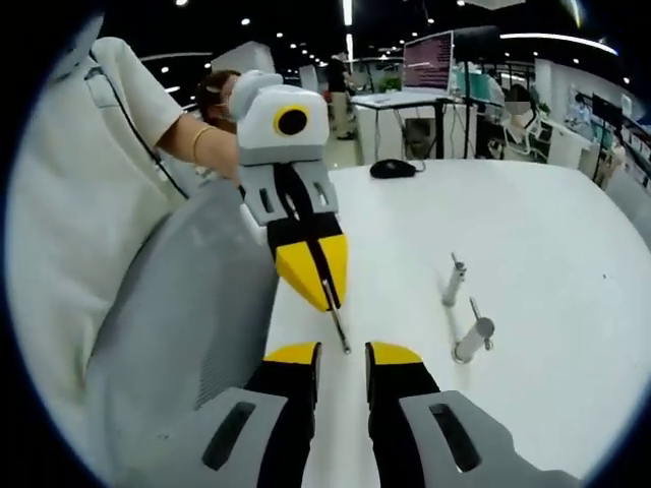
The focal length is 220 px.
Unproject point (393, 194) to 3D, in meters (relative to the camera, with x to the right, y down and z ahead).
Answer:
(0.114, -0.107, 0.413)

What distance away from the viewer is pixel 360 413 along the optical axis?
0.510ft

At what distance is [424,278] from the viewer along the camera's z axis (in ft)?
0.845

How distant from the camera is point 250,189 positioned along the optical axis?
0.149m

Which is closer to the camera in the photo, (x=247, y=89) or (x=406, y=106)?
(x=247, y=89)

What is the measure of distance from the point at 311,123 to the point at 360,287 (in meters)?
0.195

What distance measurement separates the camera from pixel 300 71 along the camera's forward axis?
4.054 m

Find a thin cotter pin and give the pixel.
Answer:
(336,320)

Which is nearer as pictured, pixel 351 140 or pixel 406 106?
pixel 406 106

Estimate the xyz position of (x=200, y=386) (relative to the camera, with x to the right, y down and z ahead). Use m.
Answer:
(-0.157, 0.161, 0.173)

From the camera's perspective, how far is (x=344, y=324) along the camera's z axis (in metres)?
0.231

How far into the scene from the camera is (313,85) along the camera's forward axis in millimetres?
4270

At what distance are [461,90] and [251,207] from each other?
2054 mm

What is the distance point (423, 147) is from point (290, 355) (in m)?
2.554

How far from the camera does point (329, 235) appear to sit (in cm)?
14.9

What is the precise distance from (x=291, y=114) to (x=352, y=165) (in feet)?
8.150

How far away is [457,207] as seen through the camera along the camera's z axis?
1.146 ft

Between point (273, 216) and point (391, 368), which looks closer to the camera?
point (391, 368)
